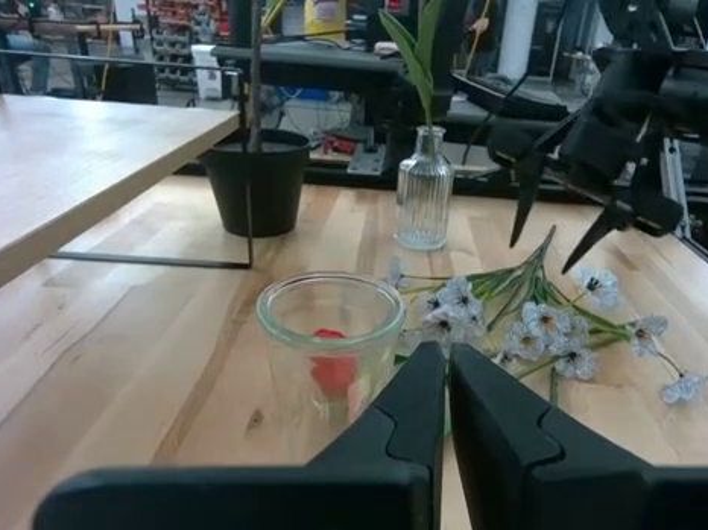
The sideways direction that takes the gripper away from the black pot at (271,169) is right.
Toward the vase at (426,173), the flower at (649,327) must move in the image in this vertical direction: up.
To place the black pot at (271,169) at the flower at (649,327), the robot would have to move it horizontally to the right in the image.
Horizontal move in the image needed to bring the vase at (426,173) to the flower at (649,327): right.
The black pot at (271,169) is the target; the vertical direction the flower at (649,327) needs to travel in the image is up.
